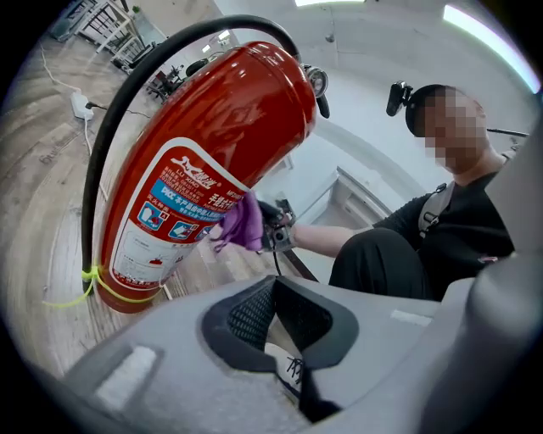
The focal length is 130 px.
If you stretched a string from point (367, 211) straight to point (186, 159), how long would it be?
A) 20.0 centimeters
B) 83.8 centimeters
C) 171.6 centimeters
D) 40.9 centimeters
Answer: B
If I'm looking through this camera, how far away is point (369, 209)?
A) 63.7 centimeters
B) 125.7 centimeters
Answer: A
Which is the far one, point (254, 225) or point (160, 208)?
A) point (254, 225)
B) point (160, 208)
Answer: A
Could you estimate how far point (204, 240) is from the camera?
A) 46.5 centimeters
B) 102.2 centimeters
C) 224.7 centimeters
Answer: A
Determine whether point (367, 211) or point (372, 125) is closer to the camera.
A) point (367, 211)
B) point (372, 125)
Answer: A
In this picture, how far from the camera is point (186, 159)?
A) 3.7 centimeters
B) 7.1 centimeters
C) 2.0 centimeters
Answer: B
